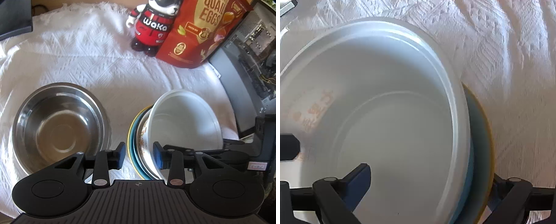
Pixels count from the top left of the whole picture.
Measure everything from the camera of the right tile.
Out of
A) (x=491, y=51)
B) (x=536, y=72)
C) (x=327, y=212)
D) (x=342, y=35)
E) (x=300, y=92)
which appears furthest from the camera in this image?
(x=491, y=51)

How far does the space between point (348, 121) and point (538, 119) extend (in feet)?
0.497

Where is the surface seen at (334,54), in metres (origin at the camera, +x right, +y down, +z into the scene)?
(-0.050, -0.034, 0.127)

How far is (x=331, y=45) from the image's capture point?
0.122m

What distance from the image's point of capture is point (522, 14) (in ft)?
0.746

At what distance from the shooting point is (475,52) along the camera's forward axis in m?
0.234

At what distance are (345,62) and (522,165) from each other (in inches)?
5.91

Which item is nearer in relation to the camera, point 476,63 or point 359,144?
point 359,144

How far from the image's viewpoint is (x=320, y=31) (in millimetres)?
412

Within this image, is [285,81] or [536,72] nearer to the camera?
[285,81]

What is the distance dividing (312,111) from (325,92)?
1.6cm

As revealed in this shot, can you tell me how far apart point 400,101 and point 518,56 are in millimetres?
138

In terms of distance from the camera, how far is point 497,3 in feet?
0.824

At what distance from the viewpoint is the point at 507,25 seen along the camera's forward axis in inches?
9.01

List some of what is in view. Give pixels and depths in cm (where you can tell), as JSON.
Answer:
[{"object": "white bowl", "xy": [370, 116], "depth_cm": 15.1}, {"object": "plate", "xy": [481, 153]}]

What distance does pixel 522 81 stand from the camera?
19.4 cm

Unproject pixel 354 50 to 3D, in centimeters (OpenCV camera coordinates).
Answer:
(-3.7, -3.5, 12.4)

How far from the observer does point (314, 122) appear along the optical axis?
0.147 meters
